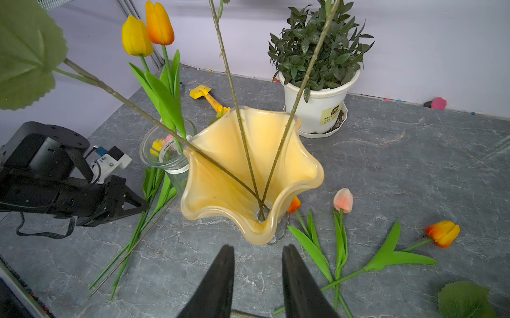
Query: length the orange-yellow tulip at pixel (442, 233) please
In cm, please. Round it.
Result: 4
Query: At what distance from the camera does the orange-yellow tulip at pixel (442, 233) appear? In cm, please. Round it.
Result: 29
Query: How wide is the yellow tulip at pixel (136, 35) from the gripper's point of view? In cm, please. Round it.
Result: 4
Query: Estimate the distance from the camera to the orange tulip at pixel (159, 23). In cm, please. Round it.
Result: 23
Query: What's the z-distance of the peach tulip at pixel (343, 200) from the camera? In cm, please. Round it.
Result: 34
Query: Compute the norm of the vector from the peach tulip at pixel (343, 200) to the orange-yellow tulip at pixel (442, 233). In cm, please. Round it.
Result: 15
